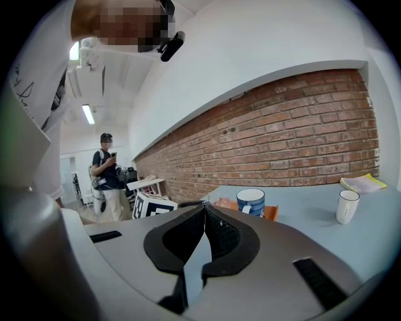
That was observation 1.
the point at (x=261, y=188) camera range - 0.57 m
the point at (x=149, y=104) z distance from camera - 1.41 m
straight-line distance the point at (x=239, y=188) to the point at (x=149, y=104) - 1.89 m
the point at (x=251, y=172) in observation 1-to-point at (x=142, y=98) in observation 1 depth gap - 1.06 m
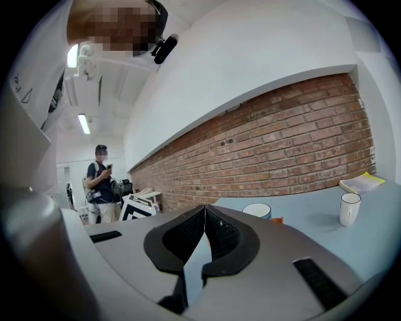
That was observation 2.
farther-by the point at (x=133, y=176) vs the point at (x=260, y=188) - 2.46 m
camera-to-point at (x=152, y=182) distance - 1.72 m
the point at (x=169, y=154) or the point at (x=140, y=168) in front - the point at (x=169, y=154)
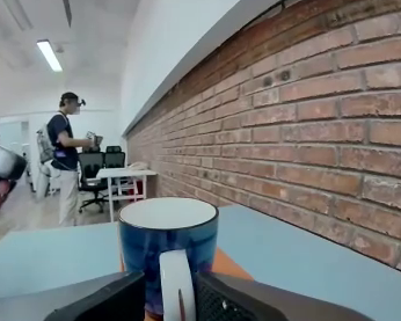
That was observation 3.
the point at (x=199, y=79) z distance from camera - 0.94 m
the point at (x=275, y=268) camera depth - 0.29 m
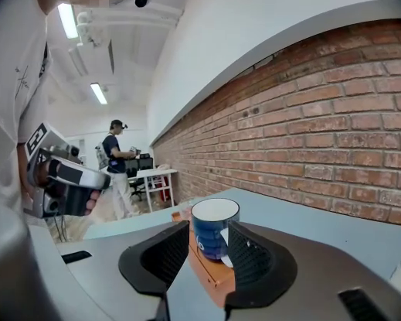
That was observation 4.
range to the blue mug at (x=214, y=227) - 0.14 m
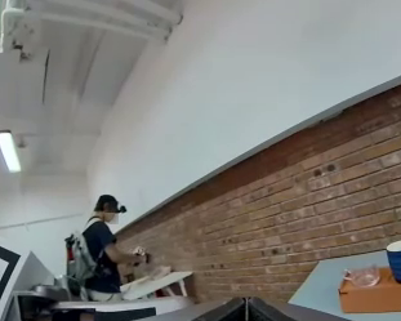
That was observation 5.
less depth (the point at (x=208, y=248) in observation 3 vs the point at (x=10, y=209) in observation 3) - the point at (x=208, y=248) in observation 3
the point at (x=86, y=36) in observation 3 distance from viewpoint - 2.41 m
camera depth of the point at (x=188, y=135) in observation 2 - 0.97 m
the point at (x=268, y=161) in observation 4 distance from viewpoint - 0.51 m
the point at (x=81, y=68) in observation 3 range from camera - 3.35 m
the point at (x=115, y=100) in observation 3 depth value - 3.98 m
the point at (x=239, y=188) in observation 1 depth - 0.66 m
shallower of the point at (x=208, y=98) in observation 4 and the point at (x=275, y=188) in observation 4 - the point at (x=275, y=188) in observation 4
